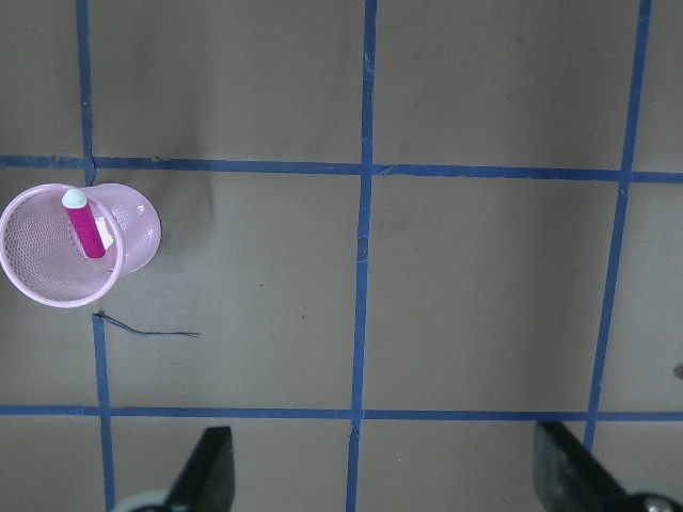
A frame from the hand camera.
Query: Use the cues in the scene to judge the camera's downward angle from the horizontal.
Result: 79 deg
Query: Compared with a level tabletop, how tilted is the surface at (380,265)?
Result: 0 deg
